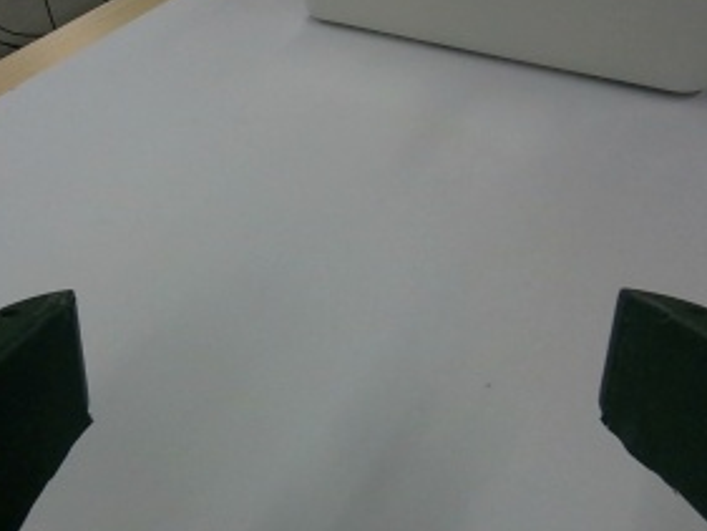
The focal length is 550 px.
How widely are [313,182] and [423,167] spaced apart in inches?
2.29

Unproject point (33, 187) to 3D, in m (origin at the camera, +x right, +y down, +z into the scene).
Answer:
(-0.174, -0.043, 0.282)

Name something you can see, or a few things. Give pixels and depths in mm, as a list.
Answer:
- white bin [544, 16]: 321 mm

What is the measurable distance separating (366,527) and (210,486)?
0.172 feet

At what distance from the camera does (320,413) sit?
7.69 inches

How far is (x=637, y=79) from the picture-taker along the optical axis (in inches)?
12.73

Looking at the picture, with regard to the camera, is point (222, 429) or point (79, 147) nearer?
point (222, 429)

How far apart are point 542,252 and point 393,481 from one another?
124 millimetres

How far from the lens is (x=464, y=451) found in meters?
0.19

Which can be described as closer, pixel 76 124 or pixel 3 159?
pixel 3 159

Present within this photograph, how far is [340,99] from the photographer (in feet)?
1.10

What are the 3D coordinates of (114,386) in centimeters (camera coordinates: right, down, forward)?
(-9.2, 4.7, 20.1)

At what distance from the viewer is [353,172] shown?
0.29m

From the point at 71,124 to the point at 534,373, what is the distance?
29.6 cm

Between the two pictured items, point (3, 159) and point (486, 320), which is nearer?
point (486, 320)

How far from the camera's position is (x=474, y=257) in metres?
0.25

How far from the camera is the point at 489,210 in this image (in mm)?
268

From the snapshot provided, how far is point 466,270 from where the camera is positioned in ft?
0.79
